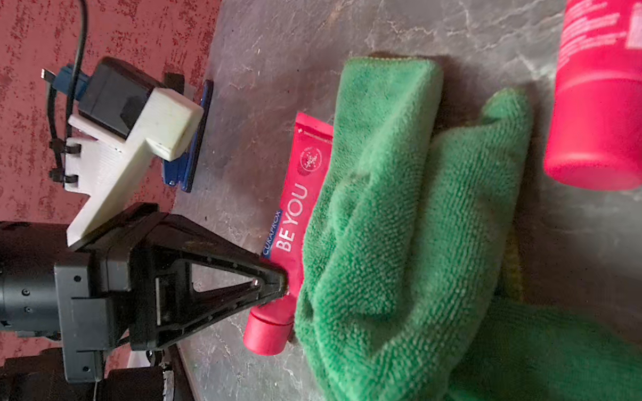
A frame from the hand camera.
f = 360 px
what depth is the spot at pixel (575, 387) at
Roughly is fine. -> 0.09m
Let me know the depth of the spot at pixel (495, 315). Roughly is fine. -> 0.12m
Which of the two, the spot at pixel (560, 169) or the spot at pixel (315, 238), is further from the camera? -> the spot at pixel (315, 238)
Along the viewing direction, how far away is the spot at pixel (600, 75)? Roughly is fine. -> 0.09m
Estimate the true distance between the spot at pixel (518, 330) and the spot at pixel (600, 75). Roughly is fine. -> 0.08m
Please tell me the depth of the spot at pixel (536, 280) as seen from the camera. Roughly is fine. -> 0.12m
If you measured straight from the spot at pixel (315, 238) to the spot at pixel (495, 315) with a ruler, what would you get? Roughly is fine. -> 0.09m
